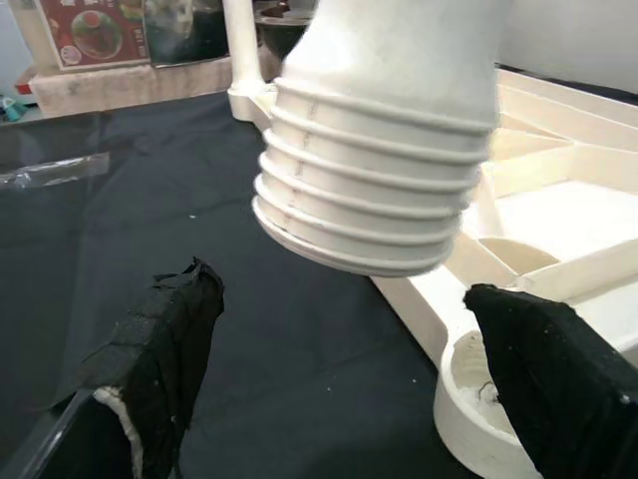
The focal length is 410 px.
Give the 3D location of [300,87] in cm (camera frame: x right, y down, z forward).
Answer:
(-0.5, -3.3, 8.6)

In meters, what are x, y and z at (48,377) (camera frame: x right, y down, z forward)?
(-0.149, 0.074, 0.220)

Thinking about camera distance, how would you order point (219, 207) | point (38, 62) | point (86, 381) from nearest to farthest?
point (86, 381)
point (219, 207)
point (38, 62)

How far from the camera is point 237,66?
0.517m

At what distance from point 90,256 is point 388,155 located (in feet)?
0.973

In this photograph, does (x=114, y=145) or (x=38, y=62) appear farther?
(x=38, y=62)

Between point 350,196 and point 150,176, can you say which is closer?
point 350,196

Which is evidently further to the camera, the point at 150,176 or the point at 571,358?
the point at 150,176

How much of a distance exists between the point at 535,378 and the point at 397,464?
0.395 ft

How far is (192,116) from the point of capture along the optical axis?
572 mm

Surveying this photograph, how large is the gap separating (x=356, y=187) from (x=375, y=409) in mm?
144

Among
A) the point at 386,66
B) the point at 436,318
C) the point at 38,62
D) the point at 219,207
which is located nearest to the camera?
the point at 386,66

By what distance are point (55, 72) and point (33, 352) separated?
835 mm

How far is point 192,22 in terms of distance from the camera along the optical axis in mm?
871

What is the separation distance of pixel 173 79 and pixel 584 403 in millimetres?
986

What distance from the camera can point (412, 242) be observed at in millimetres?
88

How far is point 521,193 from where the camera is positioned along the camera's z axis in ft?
1.120

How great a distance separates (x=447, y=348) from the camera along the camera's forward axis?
17.4cm

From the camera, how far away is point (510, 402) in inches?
3.28

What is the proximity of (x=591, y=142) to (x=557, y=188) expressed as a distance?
0.109m

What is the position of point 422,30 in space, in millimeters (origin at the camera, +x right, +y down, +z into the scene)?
(20, -42, 80)

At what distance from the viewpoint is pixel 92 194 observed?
15.48 inches

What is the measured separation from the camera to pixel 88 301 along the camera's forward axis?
0.268 meters
